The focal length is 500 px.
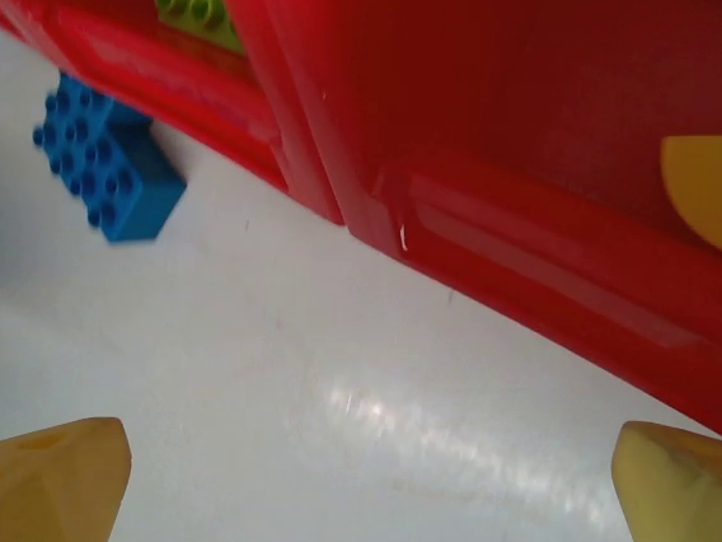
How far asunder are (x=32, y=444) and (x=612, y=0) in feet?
0.456

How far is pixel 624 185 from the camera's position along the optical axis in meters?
0.110

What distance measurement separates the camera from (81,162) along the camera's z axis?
18.5 cm

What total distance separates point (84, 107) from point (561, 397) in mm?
187

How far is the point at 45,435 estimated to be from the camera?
0.083 m

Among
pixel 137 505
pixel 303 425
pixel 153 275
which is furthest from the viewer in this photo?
pixel 137 505

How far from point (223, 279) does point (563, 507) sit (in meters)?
0.130

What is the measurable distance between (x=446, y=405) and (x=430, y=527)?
0.039 metres

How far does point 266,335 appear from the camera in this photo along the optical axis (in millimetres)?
174

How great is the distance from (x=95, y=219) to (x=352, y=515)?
0.140 meters

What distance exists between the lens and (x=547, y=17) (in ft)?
0.369

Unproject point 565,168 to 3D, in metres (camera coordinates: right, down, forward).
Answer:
(0.048, -0.024, 0.116)

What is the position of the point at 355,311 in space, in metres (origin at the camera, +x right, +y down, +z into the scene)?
(-0.002, 0.012, 0.153)

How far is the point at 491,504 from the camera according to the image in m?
0.137

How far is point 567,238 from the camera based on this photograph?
84 mm

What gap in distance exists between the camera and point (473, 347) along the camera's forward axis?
0.134 m

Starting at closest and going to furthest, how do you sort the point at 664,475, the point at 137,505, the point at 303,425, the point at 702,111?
the point at 664,475, the point at 702,111, the point at 303,425, the point at 137,505

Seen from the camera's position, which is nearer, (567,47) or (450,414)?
(567,47)

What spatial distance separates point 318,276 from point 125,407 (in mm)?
129

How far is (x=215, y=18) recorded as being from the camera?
5.40 inches

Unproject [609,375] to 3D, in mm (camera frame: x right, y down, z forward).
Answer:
(59, 25, 117)

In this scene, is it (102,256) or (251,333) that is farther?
(102,256)

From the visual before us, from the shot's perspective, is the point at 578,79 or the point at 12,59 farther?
the point at 12,59
